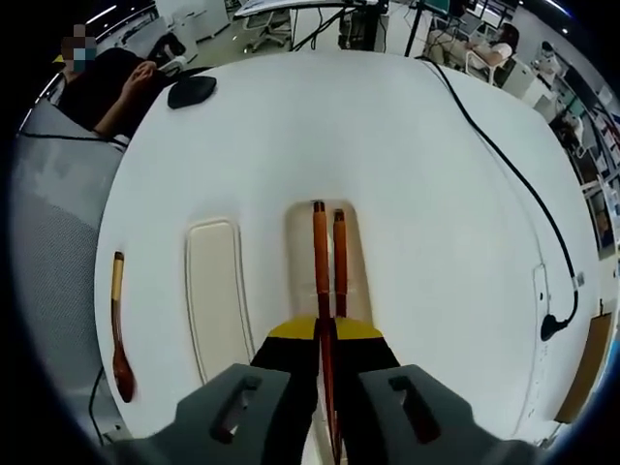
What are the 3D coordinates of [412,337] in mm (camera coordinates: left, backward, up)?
(-72, -134, -88)

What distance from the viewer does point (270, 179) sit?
181 mm

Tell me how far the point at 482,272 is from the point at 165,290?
303 mm

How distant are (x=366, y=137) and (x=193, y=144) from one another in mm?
206

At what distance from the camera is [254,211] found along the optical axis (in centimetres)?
17.0

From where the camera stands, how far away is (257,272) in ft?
0.498

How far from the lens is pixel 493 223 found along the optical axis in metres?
0.168

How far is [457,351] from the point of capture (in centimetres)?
12.6

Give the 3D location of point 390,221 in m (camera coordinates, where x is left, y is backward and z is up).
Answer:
(-0.059, -0.167, 0.005)

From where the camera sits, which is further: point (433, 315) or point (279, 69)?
point (279, 69)

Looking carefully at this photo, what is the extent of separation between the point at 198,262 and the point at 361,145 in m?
0.192

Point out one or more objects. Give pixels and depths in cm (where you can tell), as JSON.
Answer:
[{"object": "seated person", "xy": [107, 88]}, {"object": "wooden spoon", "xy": [118, 329]}, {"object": "black mouse", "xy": [190, 91], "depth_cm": 22.0}, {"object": "beige cutlery case tray", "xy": [297, 255], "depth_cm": 15.5}]

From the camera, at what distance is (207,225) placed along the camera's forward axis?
0.542ft

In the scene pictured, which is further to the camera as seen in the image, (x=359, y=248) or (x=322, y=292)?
(x=359, y=248)

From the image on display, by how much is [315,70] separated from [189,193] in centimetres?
26.1

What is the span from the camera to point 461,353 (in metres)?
0.125

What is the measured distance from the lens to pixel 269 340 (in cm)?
8.4

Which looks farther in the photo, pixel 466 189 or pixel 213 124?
pixel 213 124
